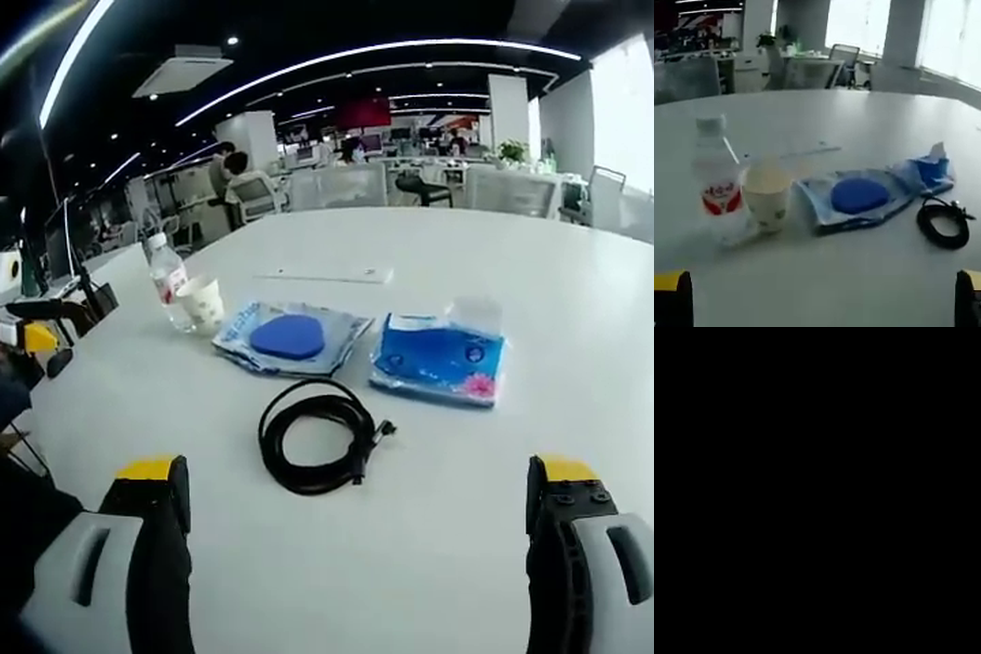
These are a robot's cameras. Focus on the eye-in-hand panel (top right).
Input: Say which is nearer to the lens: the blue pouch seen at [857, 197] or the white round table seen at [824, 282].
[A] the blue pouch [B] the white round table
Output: [B]
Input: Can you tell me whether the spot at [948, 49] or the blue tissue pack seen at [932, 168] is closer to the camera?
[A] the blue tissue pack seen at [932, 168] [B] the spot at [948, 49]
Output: [A]
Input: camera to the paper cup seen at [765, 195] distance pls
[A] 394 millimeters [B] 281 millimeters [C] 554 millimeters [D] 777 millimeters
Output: [B]
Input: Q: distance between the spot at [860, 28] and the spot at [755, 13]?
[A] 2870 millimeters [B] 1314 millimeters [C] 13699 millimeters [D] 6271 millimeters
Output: [A]
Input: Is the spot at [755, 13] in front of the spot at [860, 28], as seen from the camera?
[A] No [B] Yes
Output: [A]
